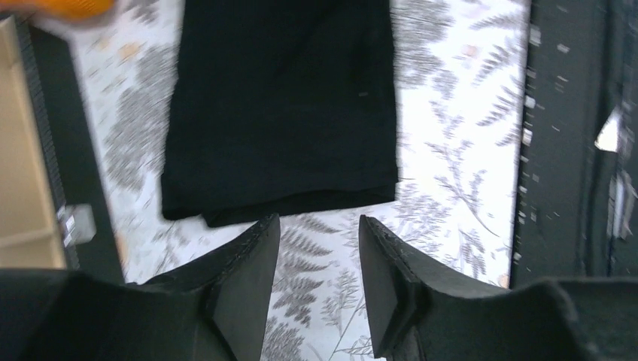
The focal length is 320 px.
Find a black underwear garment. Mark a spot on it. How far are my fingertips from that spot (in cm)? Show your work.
Where the fingertips would meet: at (315, 224), depth ≈ 14.9 cm
Black underwear garment: at (282, 137), depth ≈ 25.2 cm
Forward = object depth − fingertip depth = 25.2 − 14.9 = 10.3 cm
Right of the fingertips ≈ -2.7 cm
Down from the fingertips ≈ -5.5 cm
Distance = √(forward² + right² + down²) = √(10.3² + (-2.7)² + (-5.5)²) = 12.0 cm
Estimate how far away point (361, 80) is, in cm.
24.4
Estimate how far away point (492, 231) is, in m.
0.239
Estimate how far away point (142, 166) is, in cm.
28.2
